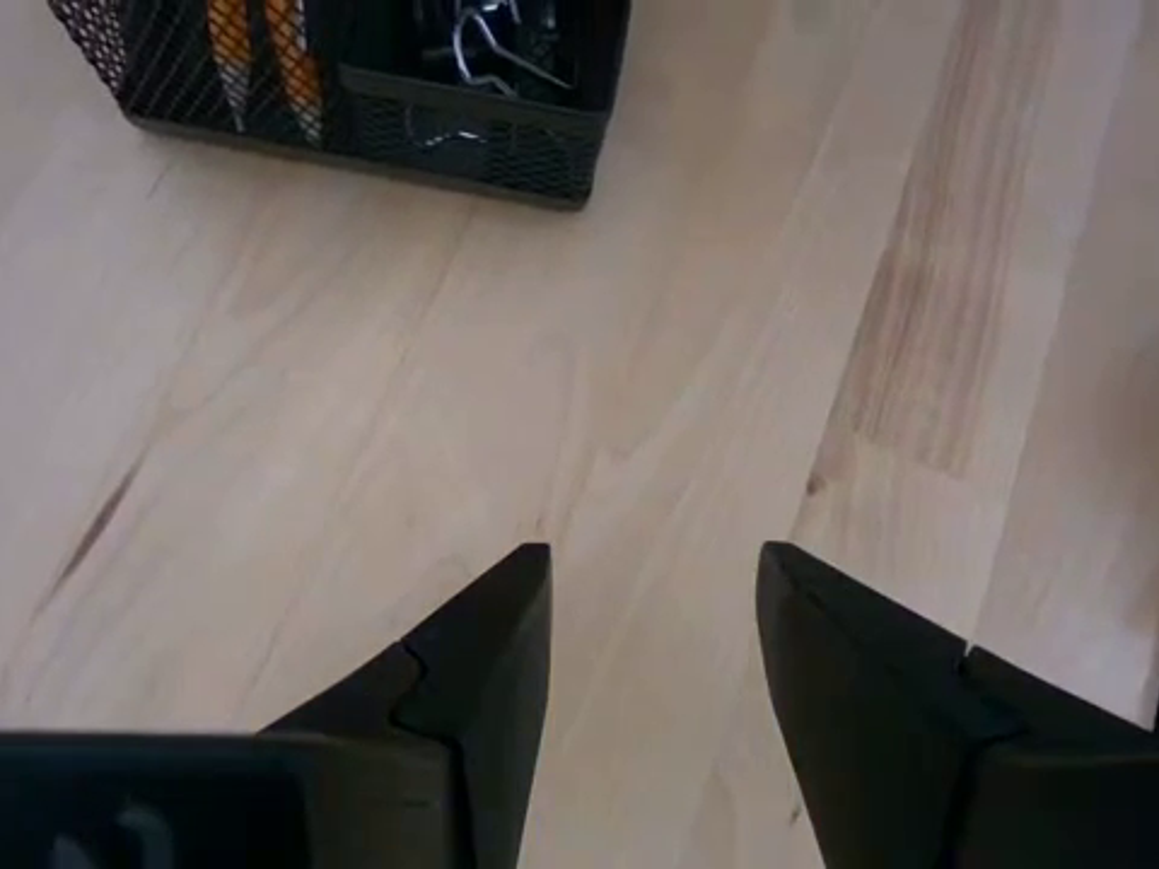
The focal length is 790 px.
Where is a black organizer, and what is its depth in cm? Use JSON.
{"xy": [317, 80], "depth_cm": 15.8}
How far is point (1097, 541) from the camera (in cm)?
18.6
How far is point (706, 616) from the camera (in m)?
0.17
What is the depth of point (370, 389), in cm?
17.2
